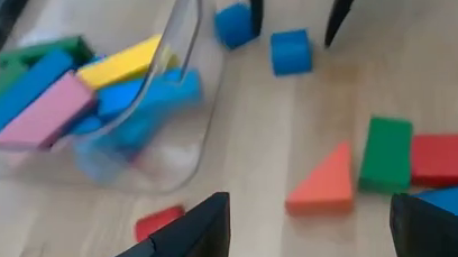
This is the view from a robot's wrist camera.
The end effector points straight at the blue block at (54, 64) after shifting 19.1 cm to the left and 2.3 cm up.
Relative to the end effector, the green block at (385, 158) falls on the right.
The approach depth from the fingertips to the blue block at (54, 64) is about 19.9 cm.
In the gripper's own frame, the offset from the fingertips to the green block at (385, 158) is 5.8 cm to the right, 2.8 cm down and 12.1 cm forward.
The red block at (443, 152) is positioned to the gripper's right.
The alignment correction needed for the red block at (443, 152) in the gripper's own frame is 9.2 cm to the right and 2.1 cm down.
